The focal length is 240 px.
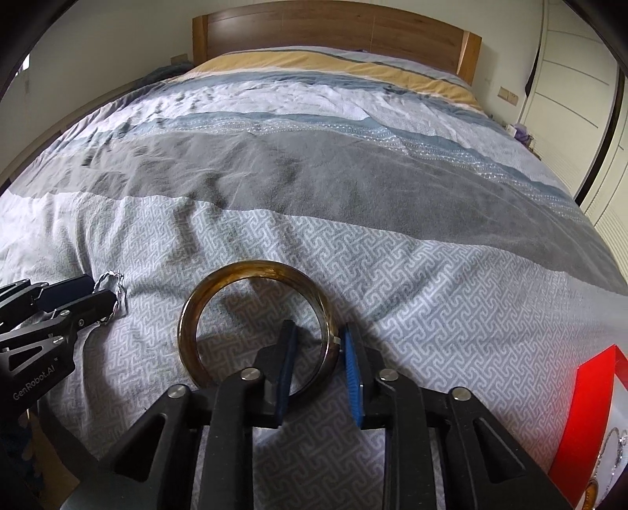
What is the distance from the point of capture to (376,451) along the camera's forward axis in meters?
0.069

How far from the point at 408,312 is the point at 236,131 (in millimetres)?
276

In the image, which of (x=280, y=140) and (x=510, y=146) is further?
(x=510, y=146)

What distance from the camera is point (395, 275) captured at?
0.394 ft

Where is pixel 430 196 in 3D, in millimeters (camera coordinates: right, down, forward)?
(88, -56, 172)

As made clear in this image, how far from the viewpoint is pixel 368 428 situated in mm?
64

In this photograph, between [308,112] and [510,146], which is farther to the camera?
[510,146]

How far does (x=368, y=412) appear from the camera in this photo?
0.208 feet

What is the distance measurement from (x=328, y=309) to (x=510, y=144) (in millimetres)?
692

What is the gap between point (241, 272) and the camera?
0.112 metres

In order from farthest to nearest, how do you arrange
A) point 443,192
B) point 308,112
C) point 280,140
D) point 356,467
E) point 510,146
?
point 510,146
point 308,112
point 280,140
point 443,192
point 356,467

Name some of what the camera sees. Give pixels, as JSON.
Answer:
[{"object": "wooden headboard", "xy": [334, 28]}, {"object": "brown amber-like bangle", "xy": [255, 325]}, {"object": "red jewelry box", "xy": [585, 416]}]

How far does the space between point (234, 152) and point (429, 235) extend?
0.189 m

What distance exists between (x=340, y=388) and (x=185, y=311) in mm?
75

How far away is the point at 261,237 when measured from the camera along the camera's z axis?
0.436 feet

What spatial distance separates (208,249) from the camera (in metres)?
0.127

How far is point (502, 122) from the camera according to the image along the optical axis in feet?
3.621

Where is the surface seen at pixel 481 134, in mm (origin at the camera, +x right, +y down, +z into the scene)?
(382, -316, 415)
